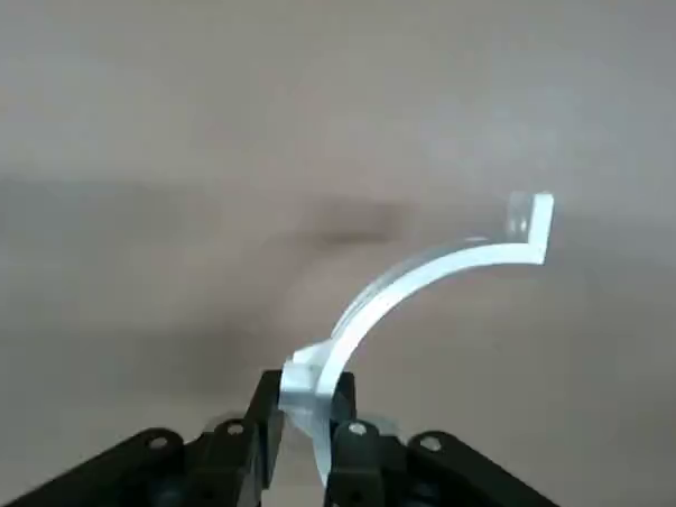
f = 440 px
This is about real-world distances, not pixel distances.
Say how far the spot at pixel (206, 309) is from the spot at pixel (387, 227).

My estimate is 9.5cm.

What depth would a depth sensor at the camera report for the small PVC pipe clamp at (420, 276)?

I'd say 13.3cm.

Checking: how far is the small PVC pipe clamp at (420, 276) from the spot at pixel (565, 261)?

~13.2cm

Is the spot at pixel (206, 309) nearer the camera than the spot at pixel (650, 441) is? Return a boolean.

true

How far do you reckon the spot at pixel (408, 210) is from the spot at pixel (383, 356)?

My estimate is 7.5cm.

I need to know if the spot at pixel (383, 356) is closer than 40cm to the camera. Return a boolean.

true

